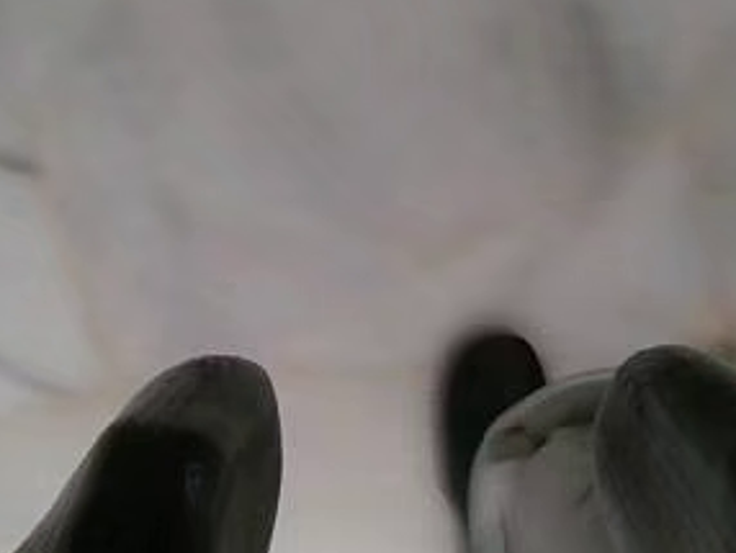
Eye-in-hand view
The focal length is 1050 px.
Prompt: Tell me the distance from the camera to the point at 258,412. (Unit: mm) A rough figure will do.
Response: About 97mm

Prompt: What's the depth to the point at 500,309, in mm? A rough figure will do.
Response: About 648mm

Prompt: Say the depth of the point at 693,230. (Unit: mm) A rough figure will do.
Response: About 638mm

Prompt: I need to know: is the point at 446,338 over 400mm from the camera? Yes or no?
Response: Yes

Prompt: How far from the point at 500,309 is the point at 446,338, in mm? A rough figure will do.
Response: About 38mm

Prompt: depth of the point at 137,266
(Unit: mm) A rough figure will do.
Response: About 668mm

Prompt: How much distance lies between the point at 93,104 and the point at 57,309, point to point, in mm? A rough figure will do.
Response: About 135mm

